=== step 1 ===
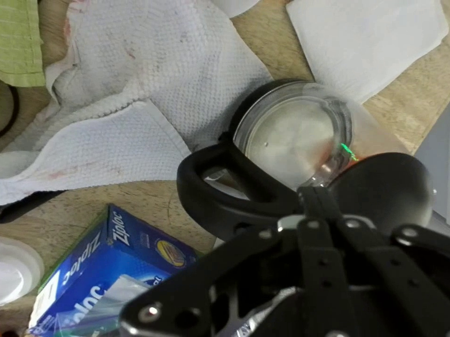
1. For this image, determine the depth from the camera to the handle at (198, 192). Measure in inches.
Roughly 11.0 inches.
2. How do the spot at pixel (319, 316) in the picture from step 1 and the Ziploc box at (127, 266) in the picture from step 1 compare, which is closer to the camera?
The spot at pixel (319, 316) in the picture from step 1.
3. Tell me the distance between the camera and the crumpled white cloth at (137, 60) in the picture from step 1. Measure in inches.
Roughly 12.5 inches.
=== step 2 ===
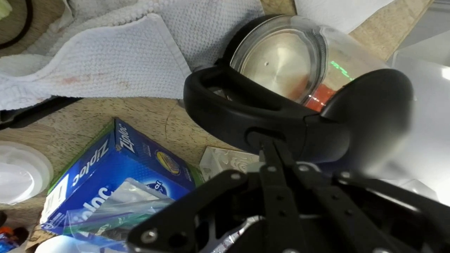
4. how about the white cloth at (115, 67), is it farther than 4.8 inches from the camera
Yep.
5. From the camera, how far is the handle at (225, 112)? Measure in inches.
Roughly 8.0 inches.
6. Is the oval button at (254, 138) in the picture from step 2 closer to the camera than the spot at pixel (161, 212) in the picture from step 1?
Yep.
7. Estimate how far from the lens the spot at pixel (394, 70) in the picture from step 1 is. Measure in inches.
Roughly 16.2 inches.
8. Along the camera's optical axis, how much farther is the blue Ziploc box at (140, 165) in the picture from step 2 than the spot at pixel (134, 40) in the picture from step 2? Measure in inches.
Roughly 1.5 inches.
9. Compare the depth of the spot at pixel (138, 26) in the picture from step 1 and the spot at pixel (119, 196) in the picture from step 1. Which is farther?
The spot at pixel (119, 196) in the picture from step 1.
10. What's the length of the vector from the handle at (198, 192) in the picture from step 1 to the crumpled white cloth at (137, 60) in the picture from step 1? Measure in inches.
Roughly 5.3 inches.
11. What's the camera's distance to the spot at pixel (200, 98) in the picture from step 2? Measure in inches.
Roughly 8.6 inches.
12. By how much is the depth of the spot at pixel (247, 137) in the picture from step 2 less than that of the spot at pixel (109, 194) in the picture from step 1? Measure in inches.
7.6 inches.
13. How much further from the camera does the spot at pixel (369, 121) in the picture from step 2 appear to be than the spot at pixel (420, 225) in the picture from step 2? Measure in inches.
Roughly 4.6 inches.
